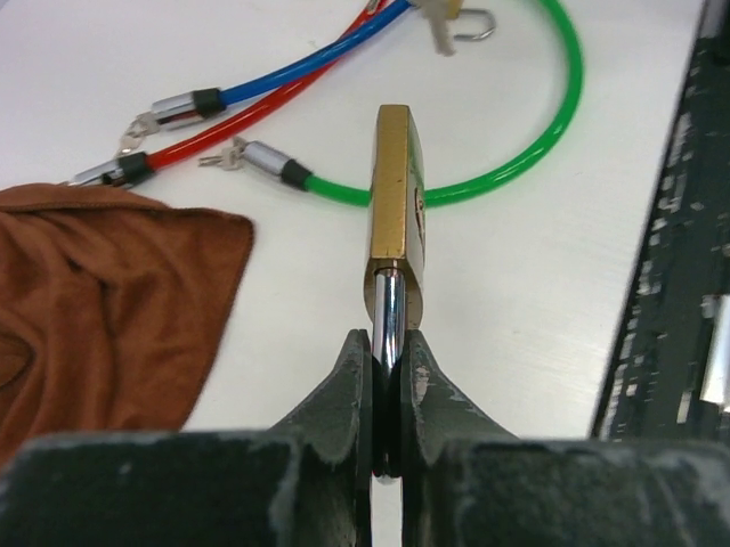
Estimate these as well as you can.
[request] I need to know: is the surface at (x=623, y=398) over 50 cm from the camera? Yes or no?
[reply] no
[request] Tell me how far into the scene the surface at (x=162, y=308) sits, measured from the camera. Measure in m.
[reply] approx. 0.374 m
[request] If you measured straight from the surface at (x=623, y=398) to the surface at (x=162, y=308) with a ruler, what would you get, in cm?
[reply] approx. 32.1 cm
